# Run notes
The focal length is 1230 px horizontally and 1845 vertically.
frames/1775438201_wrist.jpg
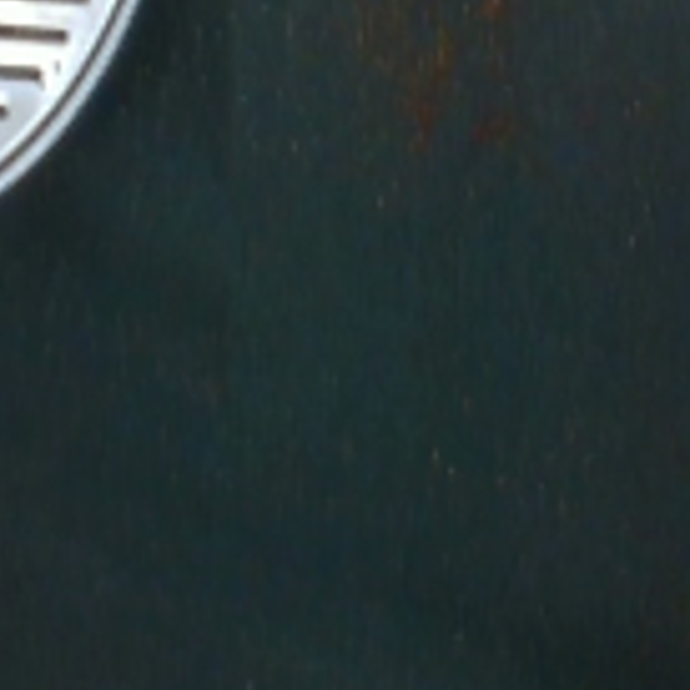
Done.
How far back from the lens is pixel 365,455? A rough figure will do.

29 cm

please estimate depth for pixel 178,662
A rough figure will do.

29 cm

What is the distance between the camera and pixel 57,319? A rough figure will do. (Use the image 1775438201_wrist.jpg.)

29 cm

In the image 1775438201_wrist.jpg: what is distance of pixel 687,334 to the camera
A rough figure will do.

29 cm

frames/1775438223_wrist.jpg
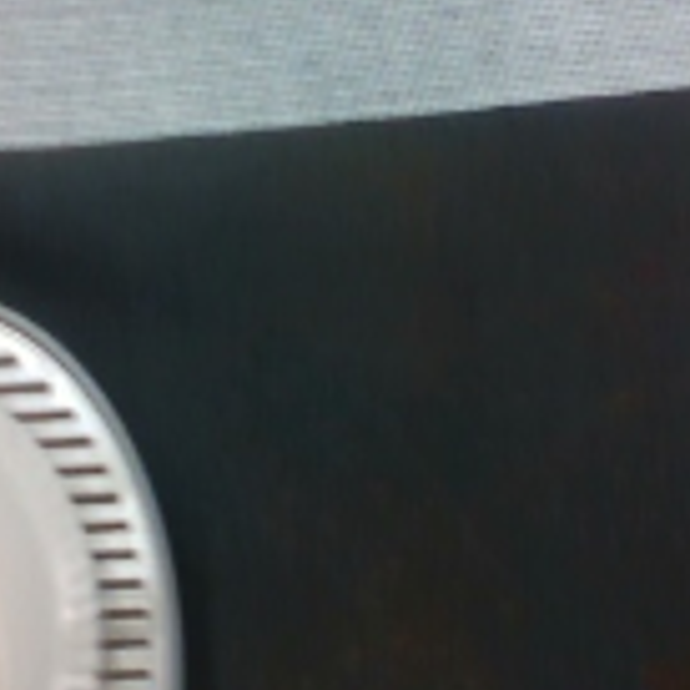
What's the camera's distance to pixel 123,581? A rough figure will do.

37 cm

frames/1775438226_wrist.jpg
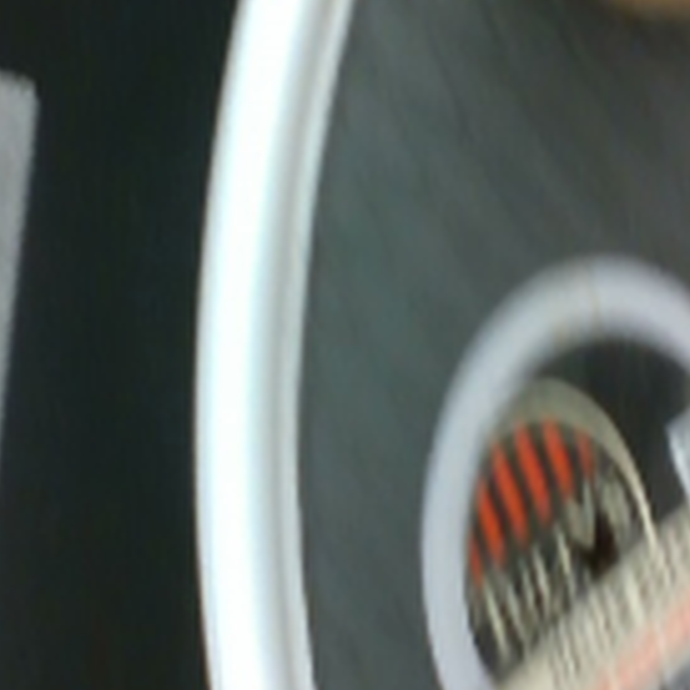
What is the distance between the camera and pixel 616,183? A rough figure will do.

22 cm

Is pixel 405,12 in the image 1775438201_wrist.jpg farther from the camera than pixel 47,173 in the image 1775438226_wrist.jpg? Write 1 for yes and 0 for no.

0

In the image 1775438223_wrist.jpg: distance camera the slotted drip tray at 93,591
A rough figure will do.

36 cm

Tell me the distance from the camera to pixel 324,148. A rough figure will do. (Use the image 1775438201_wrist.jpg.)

29 cm

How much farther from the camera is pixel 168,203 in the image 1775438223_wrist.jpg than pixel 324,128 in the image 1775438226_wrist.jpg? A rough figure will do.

18 cm

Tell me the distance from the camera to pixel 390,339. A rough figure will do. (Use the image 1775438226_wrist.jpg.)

21 cm

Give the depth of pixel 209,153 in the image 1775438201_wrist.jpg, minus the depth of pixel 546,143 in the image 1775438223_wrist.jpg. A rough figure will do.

-11 cm

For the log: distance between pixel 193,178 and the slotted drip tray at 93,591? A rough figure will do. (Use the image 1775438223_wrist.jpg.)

9 cm

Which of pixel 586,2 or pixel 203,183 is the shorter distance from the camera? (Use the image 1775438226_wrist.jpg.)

Pixel 586,2

